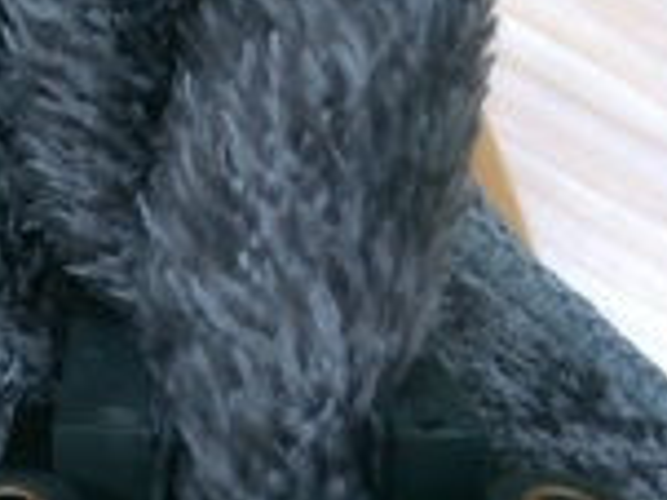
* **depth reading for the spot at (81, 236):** 3.3 inches
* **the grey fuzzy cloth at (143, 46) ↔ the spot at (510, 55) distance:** 7.0 inches
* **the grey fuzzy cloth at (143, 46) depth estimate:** 3.1 inches
